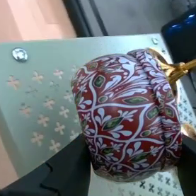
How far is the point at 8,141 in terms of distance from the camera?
4.63 inches

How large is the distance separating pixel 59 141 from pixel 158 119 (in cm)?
6.8

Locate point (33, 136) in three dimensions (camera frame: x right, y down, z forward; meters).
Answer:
(-0.034, 0.020, 0.124)

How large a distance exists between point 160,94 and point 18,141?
0.074 m

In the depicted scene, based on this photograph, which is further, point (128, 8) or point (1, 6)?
point (128, 8)

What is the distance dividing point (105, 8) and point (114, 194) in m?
2.071

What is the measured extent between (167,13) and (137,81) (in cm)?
324.8

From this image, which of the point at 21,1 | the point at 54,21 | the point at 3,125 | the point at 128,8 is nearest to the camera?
the point at 3,125

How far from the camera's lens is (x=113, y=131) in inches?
3.34

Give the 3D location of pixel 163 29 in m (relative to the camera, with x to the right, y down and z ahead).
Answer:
(0.778, -0.817, 2.715)

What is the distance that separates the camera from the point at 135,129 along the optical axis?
8.4 centimetres

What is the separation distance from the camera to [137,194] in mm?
161

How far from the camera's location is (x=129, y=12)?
2.306 m

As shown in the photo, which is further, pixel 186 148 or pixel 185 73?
pixel 185 73

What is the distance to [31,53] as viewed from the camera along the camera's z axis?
0.140 meters

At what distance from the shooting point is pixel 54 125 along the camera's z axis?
13.4 centimetres

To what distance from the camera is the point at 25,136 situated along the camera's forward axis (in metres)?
0.121

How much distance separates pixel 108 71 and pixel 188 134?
168 millimetres

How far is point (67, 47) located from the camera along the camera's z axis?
163 millimetres

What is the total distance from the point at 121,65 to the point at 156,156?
0.038 m

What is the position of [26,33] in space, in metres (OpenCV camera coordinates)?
(-0.094, -0.085, 0.314)

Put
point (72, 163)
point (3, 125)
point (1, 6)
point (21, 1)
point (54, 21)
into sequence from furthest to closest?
point (54, 21), point (21, 1), point (1, 6), point (3, 125), point (72, 163)

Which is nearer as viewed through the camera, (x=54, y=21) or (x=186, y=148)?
(x=186, y=148)
